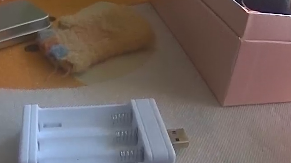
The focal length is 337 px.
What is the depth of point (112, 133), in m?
0.18
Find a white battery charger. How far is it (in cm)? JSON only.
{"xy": [96, 146], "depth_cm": 17.6}
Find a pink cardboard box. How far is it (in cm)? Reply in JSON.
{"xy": [265, 48], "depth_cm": 18.8}
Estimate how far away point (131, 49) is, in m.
0.27
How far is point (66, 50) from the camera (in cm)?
24.9
